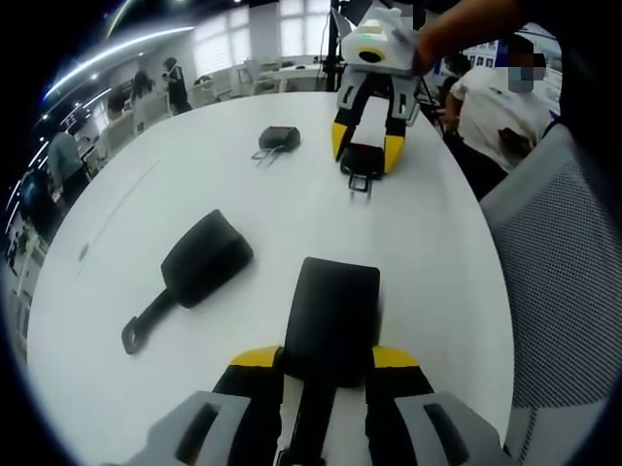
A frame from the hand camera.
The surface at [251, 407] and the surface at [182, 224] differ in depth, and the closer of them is the surface at [251, 407].
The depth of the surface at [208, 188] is 226 mm.
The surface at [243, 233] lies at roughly 183 mm from the camera.
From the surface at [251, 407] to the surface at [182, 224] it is 206 mm.
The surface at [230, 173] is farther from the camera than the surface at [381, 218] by 51 mm.
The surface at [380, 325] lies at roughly 135 mm from the camera.
